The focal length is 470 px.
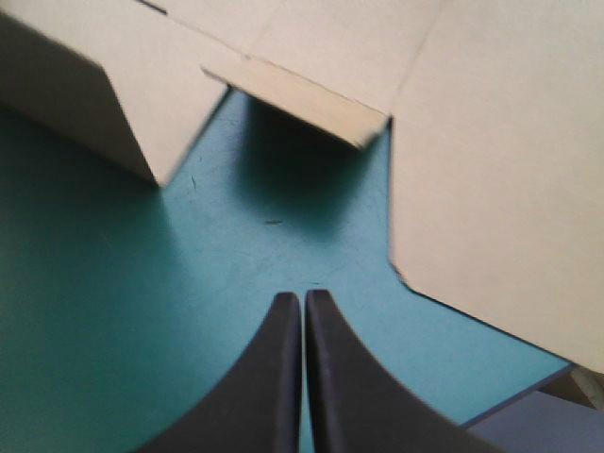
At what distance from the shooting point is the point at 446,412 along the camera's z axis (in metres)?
0.216

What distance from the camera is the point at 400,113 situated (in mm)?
290

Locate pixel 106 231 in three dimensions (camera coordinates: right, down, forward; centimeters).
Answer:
(-10.0, 1.5, 24.4)

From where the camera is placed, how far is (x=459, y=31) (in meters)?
0.324

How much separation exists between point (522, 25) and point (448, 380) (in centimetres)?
25.0

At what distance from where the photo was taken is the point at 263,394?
7.3 centimetres

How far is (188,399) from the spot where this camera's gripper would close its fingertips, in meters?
0.119

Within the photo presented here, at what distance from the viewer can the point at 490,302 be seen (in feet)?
0.786

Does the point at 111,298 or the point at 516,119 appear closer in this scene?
the point at 111,298

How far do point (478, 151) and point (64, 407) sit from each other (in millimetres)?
253

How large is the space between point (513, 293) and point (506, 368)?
3.8 cm

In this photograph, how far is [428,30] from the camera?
0.323m

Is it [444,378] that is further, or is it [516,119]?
[516,119]

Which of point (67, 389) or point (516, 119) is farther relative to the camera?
point (516, 119)

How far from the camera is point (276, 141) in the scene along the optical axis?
10.84 inches

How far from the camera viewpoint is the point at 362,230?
0.253m

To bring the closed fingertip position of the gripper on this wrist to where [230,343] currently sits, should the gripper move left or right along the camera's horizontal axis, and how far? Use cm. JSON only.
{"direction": "left", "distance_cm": 3.4}

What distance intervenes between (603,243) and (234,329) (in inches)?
8.04

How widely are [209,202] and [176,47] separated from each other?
0.376 ft

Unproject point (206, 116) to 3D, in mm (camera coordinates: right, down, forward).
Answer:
(-55, -52, 280)

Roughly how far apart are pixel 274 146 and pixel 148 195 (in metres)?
0.076

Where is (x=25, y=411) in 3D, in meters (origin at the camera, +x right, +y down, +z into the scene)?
(-0.118, 0.091, 0.205)

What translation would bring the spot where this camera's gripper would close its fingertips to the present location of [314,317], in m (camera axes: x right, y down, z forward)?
(0.002, -0.007, -0.021)

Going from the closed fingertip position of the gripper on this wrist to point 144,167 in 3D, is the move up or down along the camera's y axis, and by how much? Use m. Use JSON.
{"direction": "up", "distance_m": 0.050}

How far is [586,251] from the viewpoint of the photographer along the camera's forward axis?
10.07 inches
